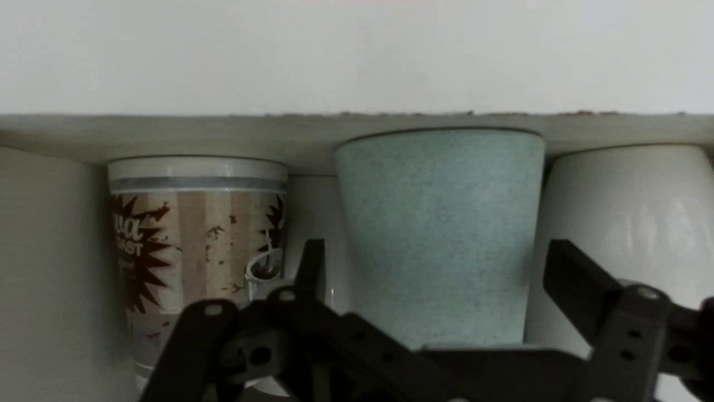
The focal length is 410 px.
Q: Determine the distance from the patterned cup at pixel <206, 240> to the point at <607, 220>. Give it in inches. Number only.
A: 7.1
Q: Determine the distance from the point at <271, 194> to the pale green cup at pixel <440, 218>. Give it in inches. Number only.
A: 4.0
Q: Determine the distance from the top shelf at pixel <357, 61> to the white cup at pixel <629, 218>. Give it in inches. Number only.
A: 5.5
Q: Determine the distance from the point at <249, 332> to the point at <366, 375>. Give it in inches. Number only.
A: 1.7
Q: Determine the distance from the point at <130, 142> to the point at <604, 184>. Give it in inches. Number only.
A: 7.8
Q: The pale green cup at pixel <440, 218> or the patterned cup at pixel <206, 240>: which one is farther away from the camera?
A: patterned cup
